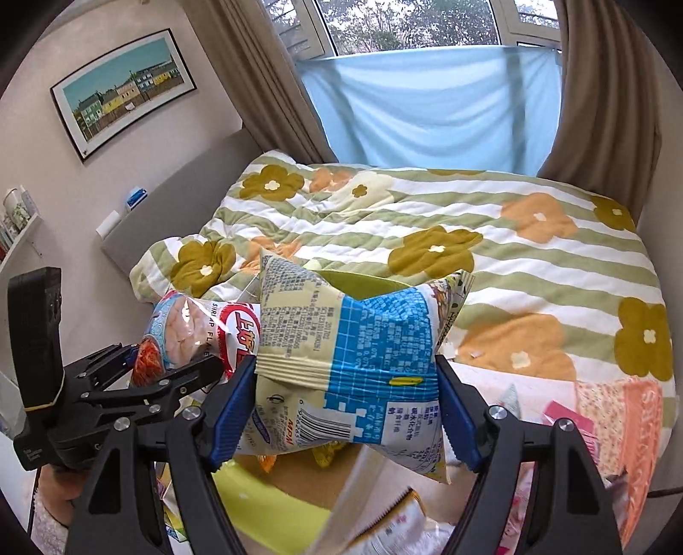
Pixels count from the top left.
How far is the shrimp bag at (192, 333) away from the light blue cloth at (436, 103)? about 138.5 cm
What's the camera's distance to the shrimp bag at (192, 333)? about 15.8 cm
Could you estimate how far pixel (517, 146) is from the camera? about 94.0 cm
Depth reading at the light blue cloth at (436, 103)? about 98.3 cm
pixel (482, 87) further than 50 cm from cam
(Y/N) Y
